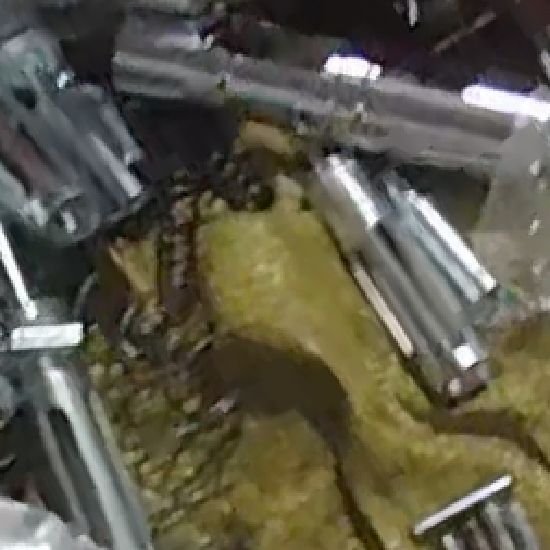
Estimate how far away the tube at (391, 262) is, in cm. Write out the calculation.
Opposite edges: (326, 152), (477, 394)
True span ≈ 7.6 cm
Span in the image = sqrt((477 - 326)^2 + (394 - 152)^2) = 285 px
Focal length ≈ 1310 px
Distance = focal length * true span / span in the image = 1310 * 7.6 / 285 = 34.9 cm
